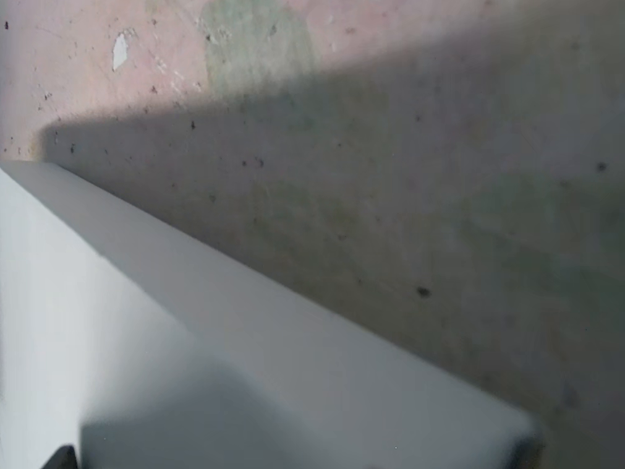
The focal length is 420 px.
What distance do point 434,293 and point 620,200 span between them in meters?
0.03

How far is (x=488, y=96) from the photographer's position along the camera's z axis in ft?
0.29

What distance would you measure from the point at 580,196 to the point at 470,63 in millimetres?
30

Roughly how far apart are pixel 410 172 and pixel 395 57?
0.02 m

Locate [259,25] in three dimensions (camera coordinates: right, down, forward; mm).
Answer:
(-15, -53, 113)

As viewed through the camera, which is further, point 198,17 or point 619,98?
point 198,17

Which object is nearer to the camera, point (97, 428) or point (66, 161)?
point (97, 428)

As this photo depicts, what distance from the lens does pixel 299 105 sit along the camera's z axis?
109 millimetres

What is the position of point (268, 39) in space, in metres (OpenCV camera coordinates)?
(-0.012, -0.049, 0.112)

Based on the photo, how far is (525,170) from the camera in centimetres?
8.8

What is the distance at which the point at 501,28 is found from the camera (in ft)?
0.29

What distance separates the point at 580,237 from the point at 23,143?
0.23 metres

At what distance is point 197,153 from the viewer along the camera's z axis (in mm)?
129

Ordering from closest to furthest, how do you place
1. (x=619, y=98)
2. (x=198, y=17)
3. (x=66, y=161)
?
1. (x=619, y=98)
2. (x=198, y=17)
3. (x=66, y=161)

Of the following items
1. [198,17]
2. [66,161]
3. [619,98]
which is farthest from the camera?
[66,161]

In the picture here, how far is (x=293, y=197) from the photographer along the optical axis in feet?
0.37

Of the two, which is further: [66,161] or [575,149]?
[66,161]

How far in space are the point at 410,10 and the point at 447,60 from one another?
0.043ft

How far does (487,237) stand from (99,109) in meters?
0.14

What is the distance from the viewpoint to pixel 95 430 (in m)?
0.09

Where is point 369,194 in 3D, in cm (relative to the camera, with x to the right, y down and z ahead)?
(1.2, -0.9, 10.3)

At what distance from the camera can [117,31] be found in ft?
0.47

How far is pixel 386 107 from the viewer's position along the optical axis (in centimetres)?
9.9
